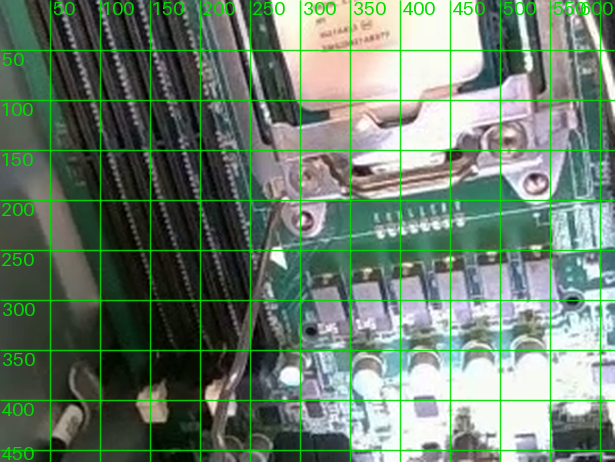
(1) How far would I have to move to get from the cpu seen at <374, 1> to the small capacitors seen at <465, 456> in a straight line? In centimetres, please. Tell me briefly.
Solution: About 12.0 cm, straight-line.
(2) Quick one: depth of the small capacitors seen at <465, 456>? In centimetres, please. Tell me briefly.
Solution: About 21.3 cm.
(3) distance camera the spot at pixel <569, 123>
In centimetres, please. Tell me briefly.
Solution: About 17.6 cm from the camera.
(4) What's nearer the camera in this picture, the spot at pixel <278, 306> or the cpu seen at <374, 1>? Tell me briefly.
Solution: The cpu seen at <374, 1>, I think.
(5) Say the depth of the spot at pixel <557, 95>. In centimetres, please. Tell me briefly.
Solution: Around 17.9 cm.
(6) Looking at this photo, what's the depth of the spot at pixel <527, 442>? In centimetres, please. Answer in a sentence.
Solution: The depth is 21.6 cm.
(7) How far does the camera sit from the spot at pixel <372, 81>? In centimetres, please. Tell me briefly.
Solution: Estimated at 17.8 cm.
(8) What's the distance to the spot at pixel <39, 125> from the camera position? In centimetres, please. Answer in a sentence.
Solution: Its depth is about 20.6 cm.
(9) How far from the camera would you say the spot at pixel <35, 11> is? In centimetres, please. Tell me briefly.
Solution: 19.0 cm from the camera.
